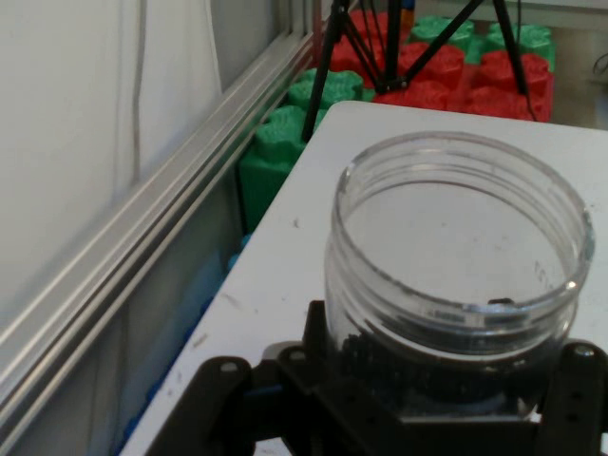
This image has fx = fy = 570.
Q: Tell me how far into the scene point (528, 25) sits, measured from the camera.
A: ~45.9 inches.
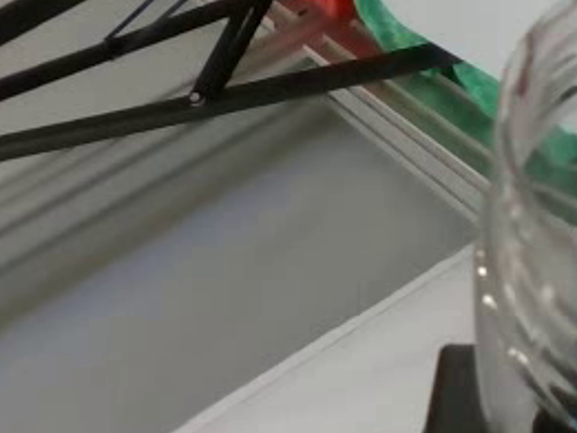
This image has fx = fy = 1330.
Q: Tell me how far into the scene point (295, 219) sits, measured from the camera.
A: ~40.1 inches.
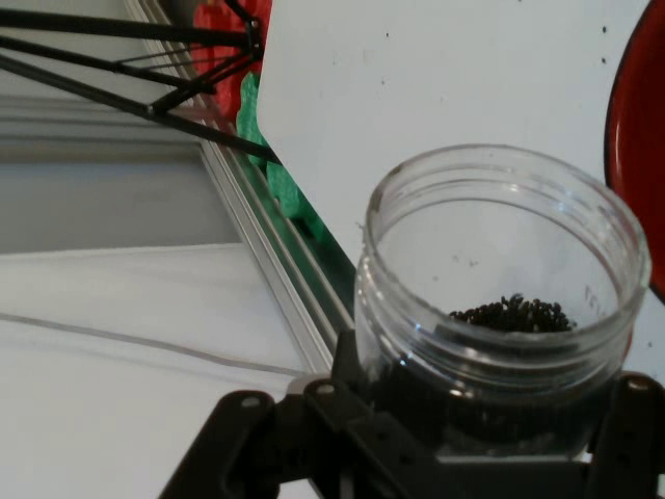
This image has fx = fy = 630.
Q: Tell me how far into the scene point (129, 72) sits, measured from the camera.
A: ~36.5 inches.
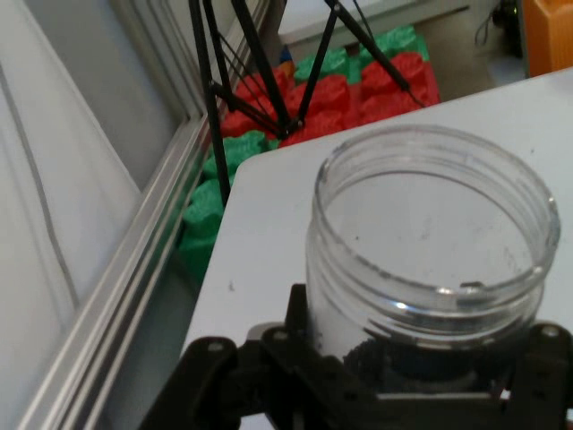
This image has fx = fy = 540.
Q: Tell me how far into the scene point (480, 24) sits, measured from the camera.
A: ~86.8 inches.
